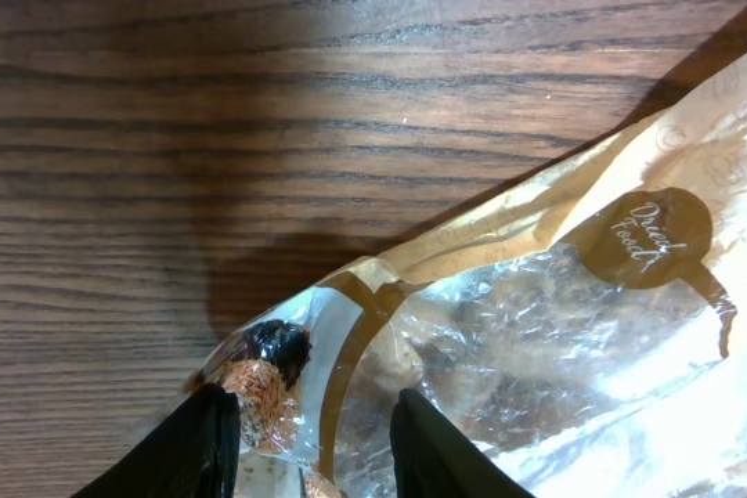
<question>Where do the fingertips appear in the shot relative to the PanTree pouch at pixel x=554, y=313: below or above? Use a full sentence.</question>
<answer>The fingertips appear below the PanTree pouch at pixel x=554, y=313 in the shot.</answer>
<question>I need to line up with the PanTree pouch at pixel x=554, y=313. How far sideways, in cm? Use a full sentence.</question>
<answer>Seen from the wrist camera, the PanTree pouch at pixel x=554, y=313 is offset from the fingertips by 6 cm right.</answer>
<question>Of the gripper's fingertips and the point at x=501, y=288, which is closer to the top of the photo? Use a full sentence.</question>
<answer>The point at x=501, y=288 is closer to the top edge than the gripper's fingertips.</answer>
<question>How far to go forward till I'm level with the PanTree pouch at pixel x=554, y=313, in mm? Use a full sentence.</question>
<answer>To be level with the PanTree pouch at pixel x=554, y=313, the gripper must still advance 17 mm.</answer>
